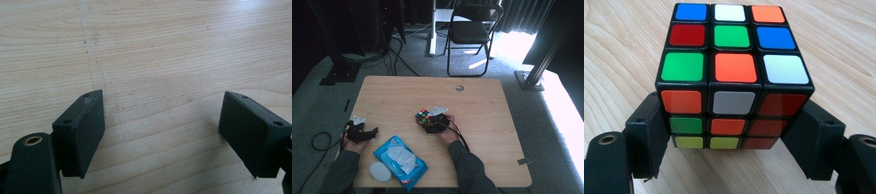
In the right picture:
Q: Give your best guess for how wide the cube at pixel (730, 72) is. (in m) Leave out the unit.
A: 0.051
Q: Please tell me the depth of the cube at pixel (730, 72) as seen from the camera. (in m) Leave out the unit.
A: 0.064
